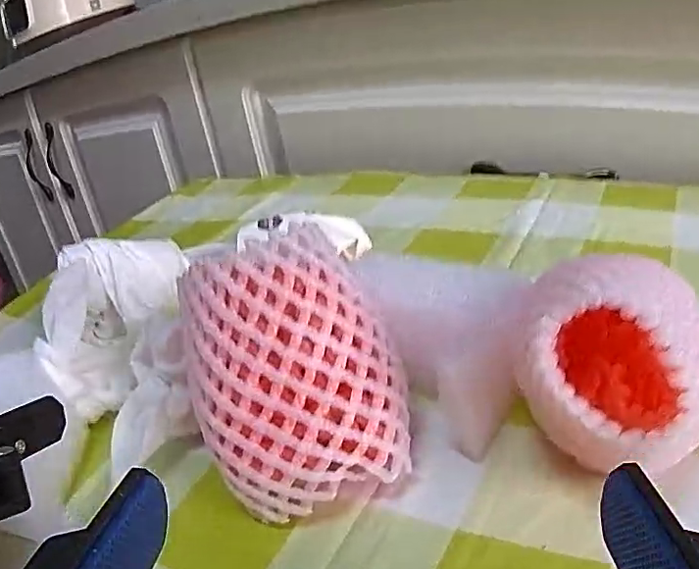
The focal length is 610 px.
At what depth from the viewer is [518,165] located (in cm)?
49.7

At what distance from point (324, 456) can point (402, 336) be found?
5.4 cm

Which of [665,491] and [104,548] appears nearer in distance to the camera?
[104,548]

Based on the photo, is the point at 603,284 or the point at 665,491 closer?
the point at 603,284

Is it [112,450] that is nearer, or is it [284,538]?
[284,538]

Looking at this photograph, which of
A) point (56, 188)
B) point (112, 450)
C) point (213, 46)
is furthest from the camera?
point (56, 188)

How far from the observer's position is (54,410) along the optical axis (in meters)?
0.217

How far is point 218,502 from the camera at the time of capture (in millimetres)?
232

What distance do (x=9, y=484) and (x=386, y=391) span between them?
0.436ft

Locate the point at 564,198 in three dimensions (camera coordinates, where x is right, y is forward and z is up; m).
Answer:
(0.155, 0.417, 0.063)

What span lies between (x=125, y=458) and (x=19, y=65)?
29.46 inches

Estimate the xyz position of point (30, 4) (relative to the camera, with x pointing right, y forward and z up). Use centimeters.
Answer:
(-63.3, 98.5, 55.6)

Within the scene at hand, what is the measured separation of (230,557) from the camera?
0.206 metres

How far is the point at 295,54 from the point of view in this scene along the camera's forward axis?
1.808 ft

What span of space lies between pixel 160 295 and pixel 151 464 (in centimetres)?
11.2

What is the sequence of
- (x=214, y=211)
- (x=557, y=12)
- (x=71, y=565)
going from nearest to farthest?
(x=71, y=565), (x=557, y=12), (x=214, y=211)

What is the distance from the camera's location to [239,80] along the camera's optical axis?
23.76 inches

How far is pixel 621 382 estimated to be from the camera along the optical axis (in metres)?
0.161

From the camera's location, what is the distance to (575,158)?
1.524ft

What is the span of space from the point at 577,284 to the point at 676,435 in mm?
53

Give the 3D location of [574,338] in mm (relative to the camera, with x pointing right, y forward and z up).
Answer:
(64, 164, -15)

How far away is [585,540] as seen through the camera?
18.0cm
